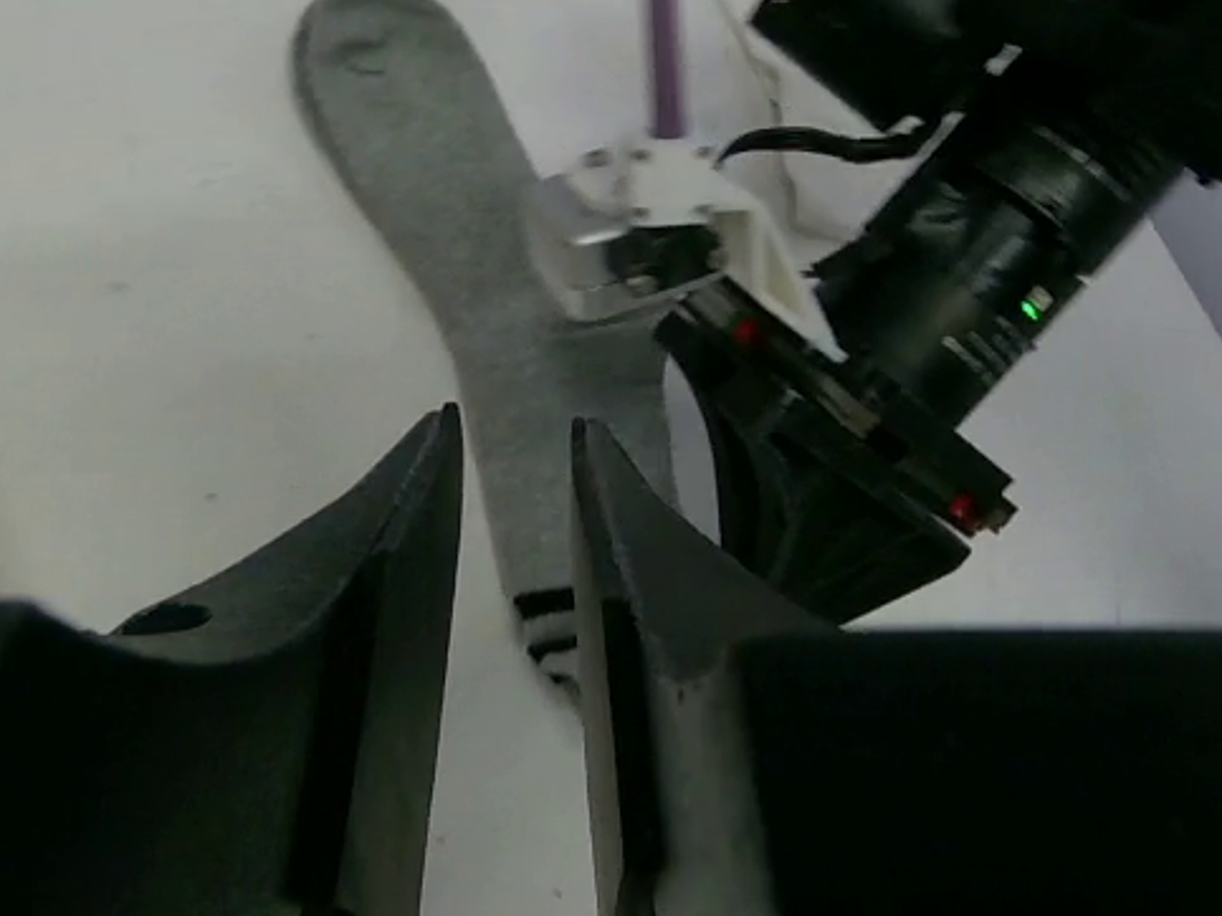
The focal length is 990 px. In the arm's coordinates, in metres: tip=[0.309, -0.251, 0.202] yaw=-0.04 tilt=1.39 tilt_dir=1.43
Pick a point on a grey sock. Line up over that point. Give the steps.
Grey sock: pixel (426, 198)
Where the gripper would land: (247, 630)
Offset right in the image: about 0.040 m
Offset up in the image: about 0.161 m
Image right, in the arm's axes = (cos(yaw), sin(yaw)) = (cos(-0.04), sin(-0.04)) = (0.999, -0.040)
Image up, in the arm's axes = (-sin(yaw), cos(yaw)) = (0.040, 0.999)
Move = offset right * image right + offset up * image up = 0.040 * (0.999, -0.040) + 0.161 * (0.040, 0.999) = (0.046, 0.159) m
New position = tip + move = (0.309, -0.251) + (0.046, 0.159) = (0.355, -0.092) m
Length of the move = sqrt(0.046^2 + 0.159^2) = 0.166 m
Lined up to begin with (within 0.02 m)? 0.166 >= 0.02, so no
